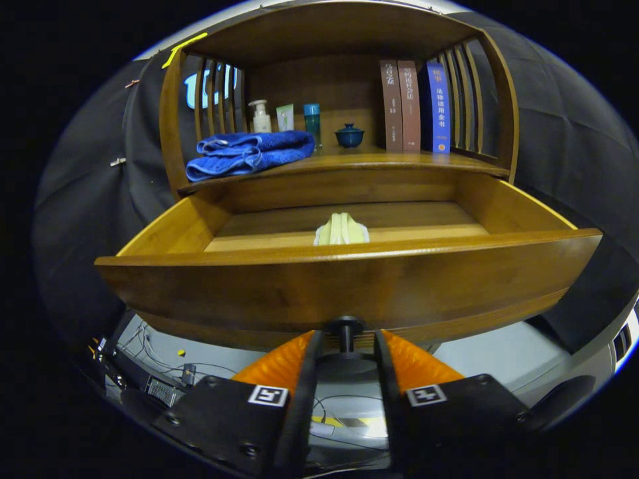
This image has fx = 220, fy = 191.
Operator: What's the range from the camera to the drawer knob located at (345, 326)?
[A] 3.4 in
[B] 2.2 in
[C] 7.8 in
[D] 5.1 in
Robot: D
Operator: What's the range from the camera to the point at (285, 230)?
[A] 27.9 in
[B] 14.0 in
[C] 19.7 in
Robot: B
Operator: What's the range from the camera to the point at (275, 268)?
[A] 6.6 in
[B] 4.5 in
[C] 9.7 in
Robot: B
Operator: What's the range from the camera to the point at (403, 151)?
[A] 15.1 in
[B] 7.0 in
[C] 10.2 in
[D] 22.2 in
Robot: A
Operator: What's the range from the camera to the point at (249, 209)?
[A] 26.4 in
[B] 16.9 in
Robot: B
